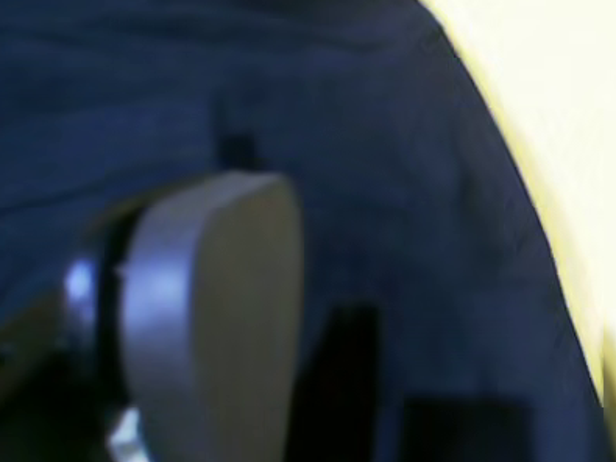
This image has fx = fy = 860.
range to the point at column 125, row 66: 9.3 in
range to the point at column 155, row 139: 9.1 in
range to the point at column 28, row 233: 8.8 in
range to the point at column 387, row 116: 9.4 in
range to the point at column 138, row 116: 9.2 in
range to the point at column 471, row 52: 10.1 in
